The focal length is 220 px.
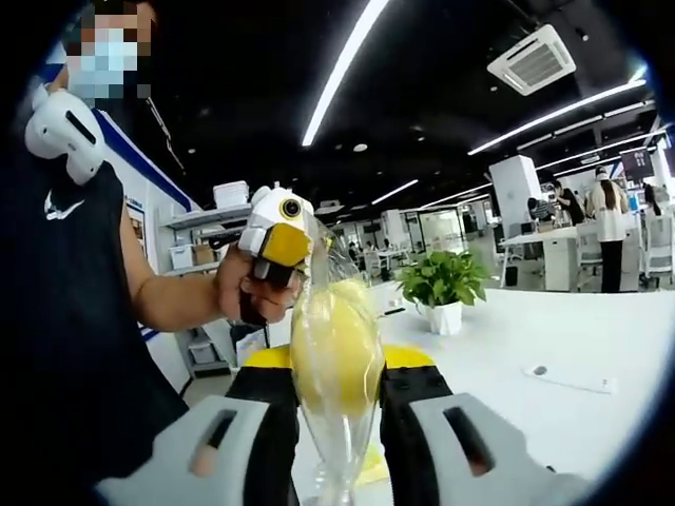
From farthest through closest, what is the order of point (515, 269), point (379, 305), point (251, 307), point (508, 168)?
point (508, 168) → point (515, 269) → point (379, 305) → point (251, 307)

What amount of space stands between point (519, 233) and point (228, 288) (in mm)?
5495

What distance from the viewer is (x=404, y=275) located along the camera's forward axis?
0.82m

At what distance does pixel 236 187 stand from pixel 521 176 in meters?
5.68

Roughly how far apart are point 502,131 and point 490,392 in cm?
425.2

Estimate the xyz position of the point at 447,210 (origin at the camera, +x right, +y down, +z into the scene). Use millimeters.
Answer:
(2831, -1001, 5274)

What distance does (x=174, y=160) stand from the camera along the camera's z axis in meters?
2.33

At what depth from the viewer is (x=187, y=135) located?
6.602 feet

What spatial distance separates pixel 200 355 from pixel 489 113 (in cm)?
504.9

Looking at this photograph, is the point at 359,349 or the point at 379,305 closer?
the point at 359,349

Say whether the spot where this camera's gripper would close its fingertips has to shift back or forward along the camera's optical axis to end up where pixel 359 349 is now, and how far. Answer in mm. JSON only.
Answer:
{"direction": "back", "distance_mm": 52}

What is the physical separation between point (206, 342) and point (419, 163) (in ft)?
15.96

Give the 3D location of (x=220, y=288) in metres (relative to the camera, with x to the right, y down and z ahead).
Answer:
(-0.142, 0.048, 0.237)

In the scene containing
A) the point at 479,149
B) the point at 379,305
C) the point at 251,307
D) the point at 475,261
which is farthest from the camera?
the point at 479,149

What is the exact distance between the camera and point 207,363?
6.496 feet

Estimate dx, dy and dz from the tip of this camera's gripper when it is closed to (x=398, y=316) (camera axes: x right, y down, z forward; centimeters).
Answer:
(28.8, 29.3, 94.1)

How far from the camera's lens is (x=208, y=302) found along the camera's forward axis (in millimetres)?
263

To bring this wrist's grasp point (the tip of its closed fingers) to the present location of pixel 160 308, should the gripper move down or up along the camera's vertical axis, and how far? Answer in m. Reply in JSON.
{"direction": "down", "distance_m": 0.042}

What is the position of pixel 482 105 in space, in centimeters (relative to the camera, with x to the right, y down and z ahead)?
(200.5, -200.0, 214.6)

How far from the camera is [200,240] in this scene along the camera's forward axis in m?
3.06

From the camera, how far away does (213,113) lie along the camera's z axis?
183.9cm

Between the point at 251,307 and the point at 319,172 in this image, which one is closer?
the point at 251,307

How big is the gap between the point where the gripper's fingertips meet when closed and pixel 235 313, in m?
0.17

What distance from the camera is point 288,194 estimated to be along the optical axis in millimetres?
248

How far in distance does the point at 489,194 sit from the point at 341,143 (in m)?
4.20

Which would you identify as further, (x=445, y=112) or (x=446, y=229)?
(x=446, y=229)

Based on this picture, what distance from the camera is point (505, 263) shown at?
2921mm
